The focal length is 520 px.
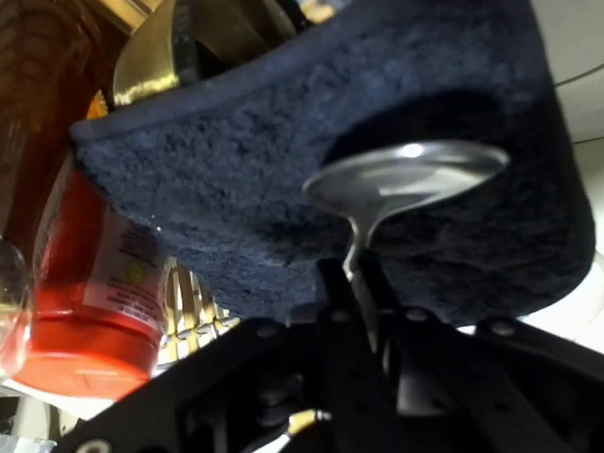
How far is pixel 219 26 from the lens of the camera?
0.651ft

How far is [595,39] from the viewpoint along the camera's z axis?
23.5cm

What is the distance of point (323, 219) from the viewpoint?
0.522ft

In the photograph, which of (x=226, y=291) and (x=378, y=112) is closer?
(x=378, y=112)

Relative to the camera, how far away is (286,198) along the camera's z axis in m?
0.147

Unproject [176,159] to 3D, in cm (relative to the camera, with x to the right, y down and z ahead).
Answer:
(-3.5, -1.8, 14.1)

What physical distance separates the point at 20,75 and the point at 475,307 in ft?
0.606

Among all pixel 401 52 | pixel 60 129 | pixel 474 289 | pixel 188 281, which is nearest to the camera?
pixel 401 52

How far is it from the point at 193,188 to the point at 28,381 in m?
0.137

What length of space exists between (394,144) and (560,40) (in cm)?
15.2

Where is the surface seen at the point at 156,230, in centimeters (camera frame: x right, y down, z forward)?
(-5.5, 0.2, 19.3)

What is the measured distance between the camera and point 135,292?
21.8cm

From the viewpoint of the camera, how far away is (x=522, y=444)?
0.263 ft

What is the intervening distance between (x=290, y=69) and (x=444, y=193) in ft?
0.185

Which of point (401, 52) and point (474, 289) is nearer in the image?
point (401, 52)

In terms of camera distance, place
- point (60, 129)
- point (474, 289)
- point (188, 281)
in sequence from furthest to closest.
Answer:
1. point (188, 281)
2. point (474, 289)
3. point (60, 129)

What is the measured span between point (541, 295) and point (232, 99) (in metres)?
0.137

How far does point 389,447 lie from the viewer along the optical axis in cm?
7.7

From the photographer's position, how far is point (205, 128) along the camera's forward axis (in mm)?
128

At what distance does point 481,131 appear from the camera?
12.6cm

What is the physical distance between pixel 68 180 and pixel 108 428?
0.113 meters

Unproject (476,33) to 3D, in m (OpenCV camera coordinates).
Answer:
(0.033, -0.037, 0.105)

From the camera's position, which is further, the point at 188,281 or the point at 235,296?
the point at 188,281
